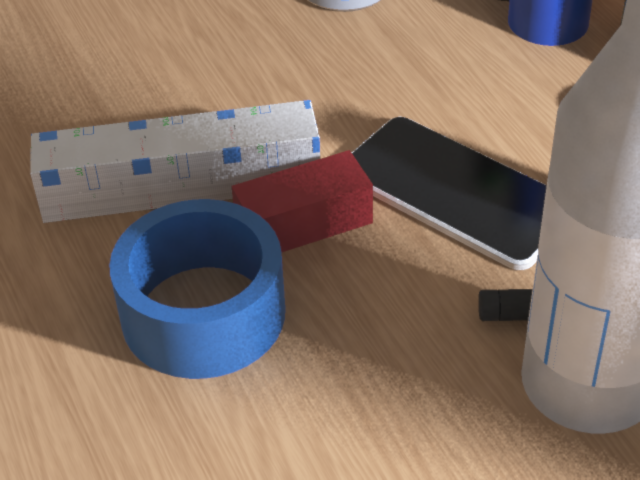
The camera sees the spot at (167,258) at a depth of 760 mm.
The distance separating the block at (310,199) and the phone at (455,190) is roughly 100 mm.
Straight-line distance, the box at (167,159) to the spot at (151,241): 68 mm.
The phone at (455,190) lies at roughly 806 mm from the camera.
